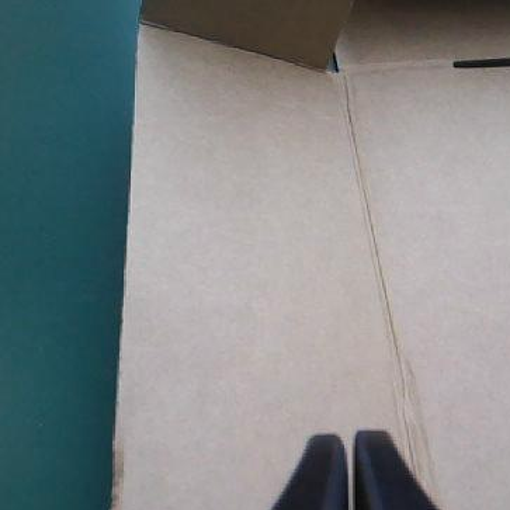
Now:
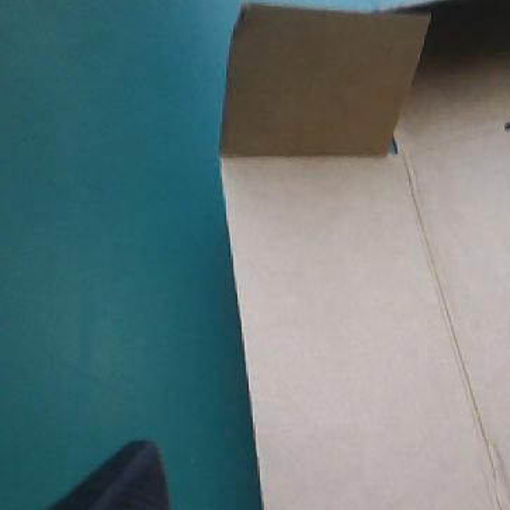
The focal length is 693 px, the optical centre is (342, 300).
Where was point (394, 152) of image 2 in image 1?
[333, 69]
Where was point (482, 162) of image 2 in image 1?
[426, 91]
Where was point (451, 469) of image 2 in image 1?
[354, 376]
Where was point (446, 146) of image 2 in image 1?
[390, 71]
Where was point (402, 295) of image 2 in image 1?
[323, 198]
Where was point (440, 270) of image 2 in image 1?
[369, 180]
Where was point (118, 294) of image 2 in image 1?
out of view
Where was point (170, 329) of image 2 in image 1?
[42, 195]
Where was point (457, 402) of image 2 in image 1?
[370, 309]
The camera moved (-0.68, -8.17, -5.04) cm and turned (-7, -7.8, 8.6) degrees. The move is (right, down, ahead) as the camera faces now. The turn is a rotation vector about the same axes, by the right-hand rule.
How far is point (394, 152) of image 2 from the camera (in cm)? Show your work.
In image 1: (333, 69)
Lens distortion: small
Without the rotation = (333, 69) rotated by (7, 7.8, -8.6) degrees = (386, -34)
Parallax in y = -34 − 152 = -186 px
Pixels from centre = -34 − 300 = -334 px
Depth = (focal length × move down − pixels from centre × move ahead) ÷ parallax = (693 × (-8.17) − (-334) × (-5.04)) ÷ (-186) = (-5661.81 − 1683.36) ÷ (-186) = -7345.17 ÷ (-186) = 39.5 cm
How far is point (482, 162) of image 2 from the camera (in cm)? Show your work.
In image 1: (426, 91)
Lens distortion: small
Without the rotation = (426, 91) rotated by (7, 7.8, -8.6) degrees = (489, -30)
Parallax in y = -30 − 162 = -192 px
Pixels from centre = -30 − 300 = -330 px
Depth = (focal length × move down − pixels from centre × move ahead) ÷ parallax = (693 × (-8.17) − (-330) × (-5.04)) ÷ (-192) = (-5661.81 − 1663.2) ÷ (-192) = -7325.01 ÷ (-192) = 38.2 cm
